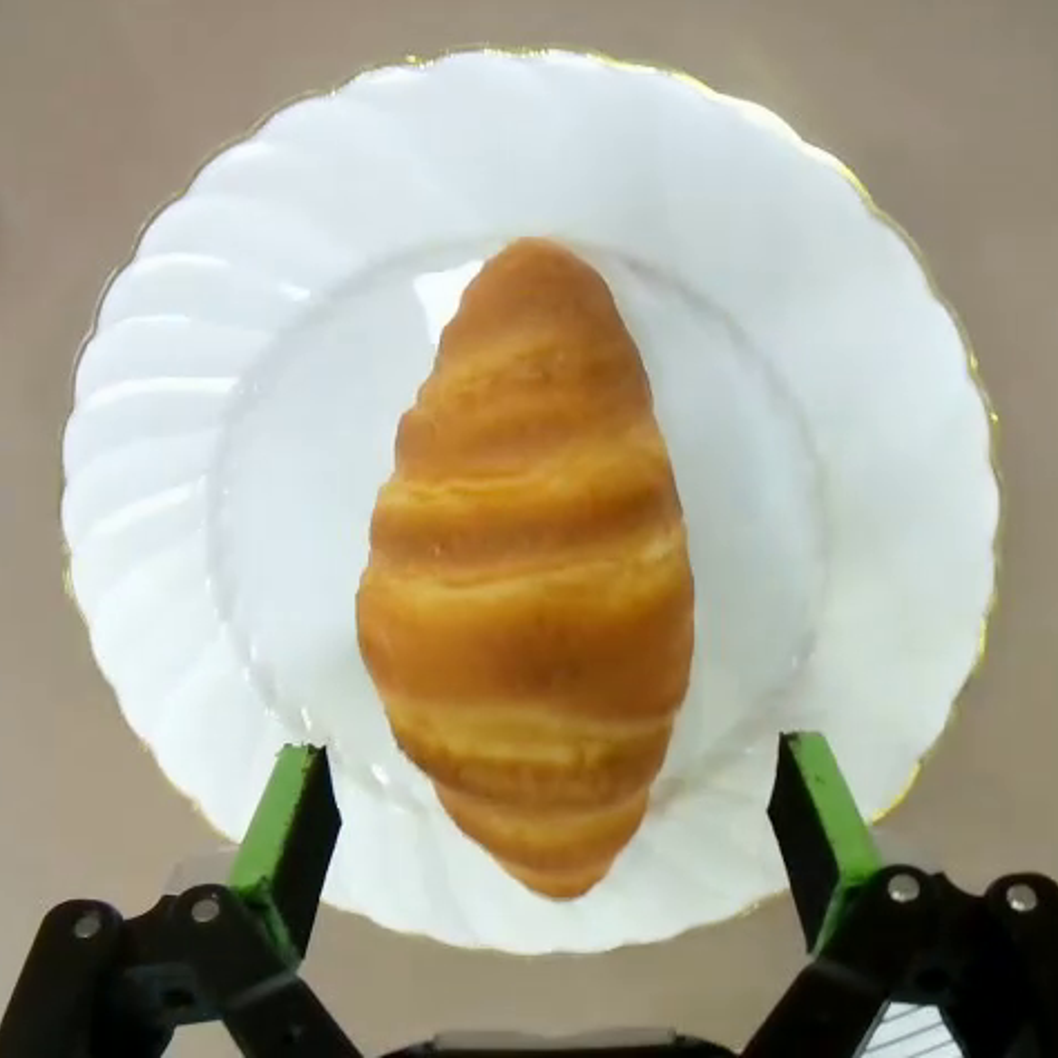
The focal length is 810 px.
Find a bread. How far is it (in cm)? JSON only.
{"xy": [527, 583], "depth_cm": 14.0}
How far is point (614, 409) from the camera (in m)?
0.145
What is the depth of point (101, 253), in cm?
17.4
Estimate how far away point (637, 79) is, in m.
0.137
